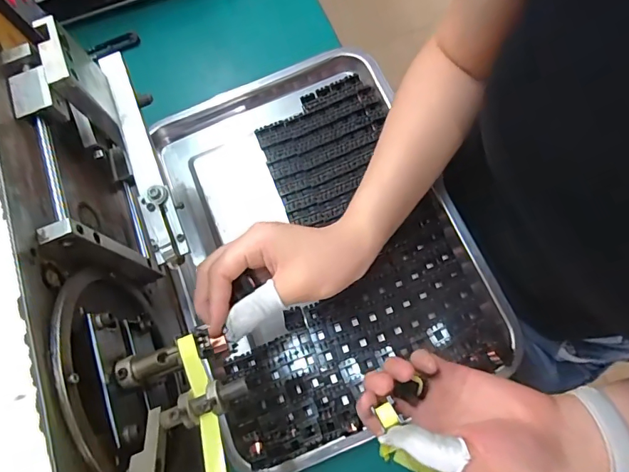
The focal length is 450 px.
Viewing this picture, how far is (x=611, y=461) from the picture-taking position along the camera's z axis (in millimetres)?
309

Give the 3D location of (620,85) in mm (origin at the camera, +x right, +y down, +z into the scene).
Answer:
(227, -112, 328)

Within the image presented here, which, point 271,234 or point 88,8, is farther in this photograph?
point 88,8

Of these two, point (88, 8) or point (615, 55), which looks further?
point (88, 8)

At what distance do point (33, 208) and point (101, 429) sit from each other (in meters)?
0.137

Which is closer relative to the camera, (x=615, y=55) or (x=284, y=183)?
(x=615, y=55)

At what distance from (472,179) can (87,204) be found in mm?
423

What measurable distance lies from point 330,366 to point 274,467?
99 millimetres

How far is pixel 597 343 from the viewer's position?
0.520 metres

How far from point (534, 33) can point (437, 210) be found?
0.659 ft

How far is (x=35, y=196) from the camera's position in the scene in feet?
0.911

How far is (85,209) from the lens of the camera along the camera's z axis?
1.116ft

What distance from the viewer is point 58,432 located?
0.721 ft

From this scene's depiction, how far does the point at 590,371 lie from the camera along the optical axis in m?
0.552

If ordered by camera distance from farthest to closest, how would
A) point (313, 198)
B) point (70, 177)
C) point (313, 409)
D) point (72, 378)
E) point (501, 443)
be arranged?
point (313, 198), point (313, 409), point (70, 177), point (501, 443), point (72, 378)

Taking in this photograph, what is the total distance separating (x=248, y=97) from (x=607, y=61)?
351 millimetres

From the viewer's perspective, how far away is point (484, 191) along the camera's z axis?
1.776 ft

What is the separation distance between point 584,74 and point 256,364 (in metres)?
0.370

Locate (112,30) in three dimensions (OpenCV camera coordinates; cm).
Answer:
(-26.1, -26.6, 56.9)

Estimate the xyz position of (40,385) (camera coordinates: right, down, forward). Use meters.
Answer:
(-0.133, 0.072, 0.220)

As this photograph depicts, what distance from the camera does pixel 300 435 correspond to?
405mm

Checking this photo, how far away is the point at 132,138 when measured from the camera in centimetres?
38.7

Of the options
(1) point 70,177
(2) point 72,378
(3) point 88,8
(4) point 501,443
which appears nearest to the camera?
(2) point 72,378
